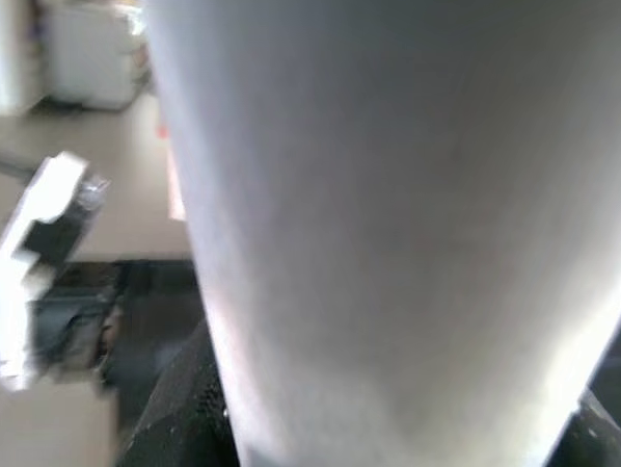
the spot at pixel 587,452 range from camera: 6.4 centimeters
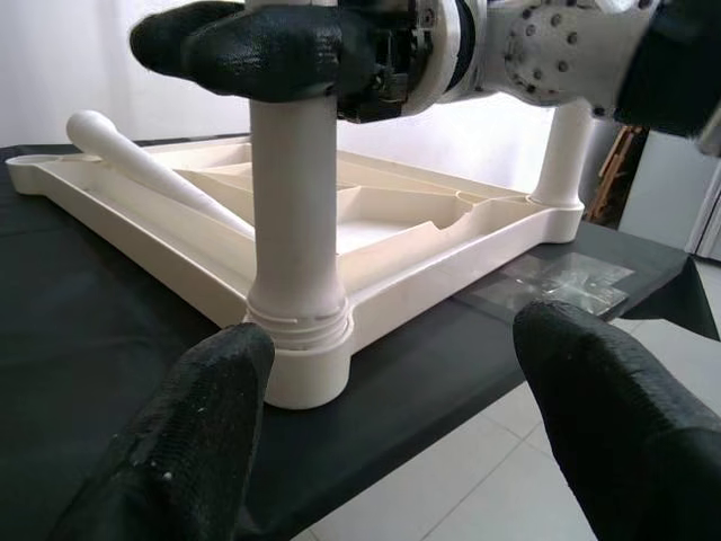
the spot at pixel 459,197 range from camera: 46.1 centimeters
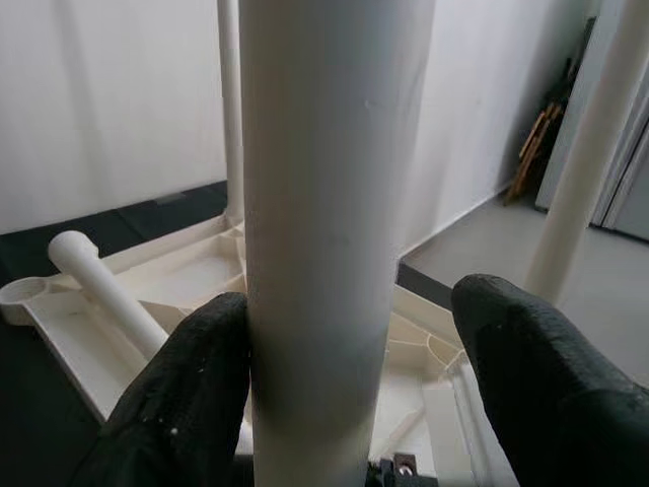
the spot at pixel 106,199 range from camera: 76.1 centimeters
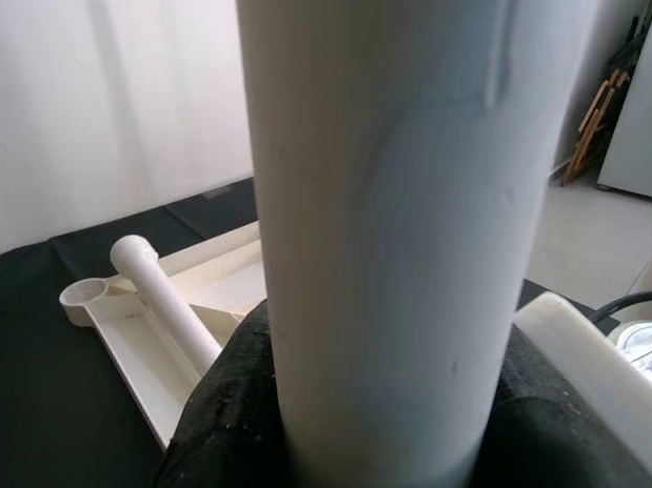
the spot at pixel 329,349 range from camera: 6.0 centimeters
